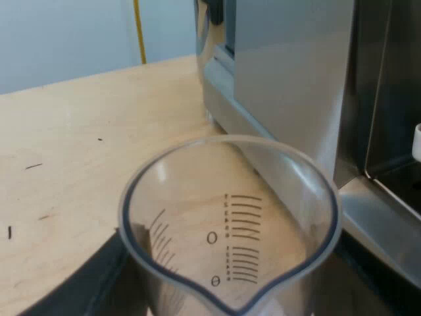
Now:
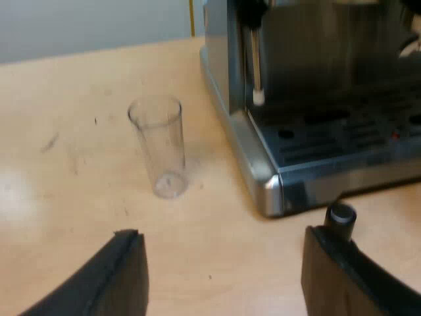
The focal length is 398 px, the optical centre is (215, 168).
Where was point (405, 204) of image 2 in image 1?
out of view
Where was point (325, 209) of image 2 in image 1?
out of view
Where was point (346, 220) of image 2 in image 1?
out of view
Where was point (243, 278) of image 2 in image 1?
out of view
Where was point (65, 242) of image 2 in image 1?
out of view
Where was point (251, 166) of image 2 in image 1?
out of view
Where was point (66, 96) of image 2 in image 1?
out of view
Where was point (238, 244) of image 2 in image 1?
out of view
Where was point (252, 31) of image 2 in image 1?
out of view
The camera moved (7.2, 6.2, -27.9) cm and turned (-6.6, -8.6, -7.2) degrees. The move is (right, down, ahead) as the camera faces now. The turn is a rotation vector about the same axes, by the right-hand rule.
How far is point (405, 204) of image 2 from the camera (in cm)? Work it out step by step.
Match in image 1: out of view, so can't triangulate
Depth ≈ 43.1 cm
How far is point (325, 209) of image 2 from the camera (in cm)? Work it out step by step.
Match in image 1: out of view, so can't triangulate
Depth ≈ 43.1 cm
